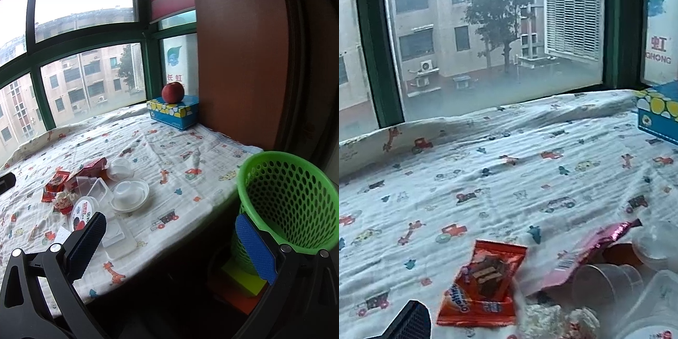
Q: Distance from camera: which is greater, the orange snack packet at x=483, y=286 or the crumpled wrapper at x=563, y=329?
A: The orange snack packet.
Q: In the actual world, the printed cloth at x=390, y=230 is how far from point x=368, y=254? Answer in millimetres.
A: Around 52 mm.
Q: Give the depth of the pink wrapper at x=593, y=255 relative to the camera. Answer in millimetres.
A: Around 316 mm.
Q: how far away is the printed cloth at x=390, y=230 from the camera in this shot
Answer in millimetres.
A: Around 476 mm.
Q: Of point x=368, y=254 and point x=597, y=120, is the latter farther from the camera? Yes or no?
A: Yes.
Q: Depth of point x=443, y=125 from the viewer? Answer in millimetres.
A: Around 698 mm.
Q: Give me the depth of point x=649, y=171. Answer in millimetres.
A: Around 530 mm.
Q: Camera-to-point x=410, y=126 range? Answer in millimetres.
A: Around 668 mm.
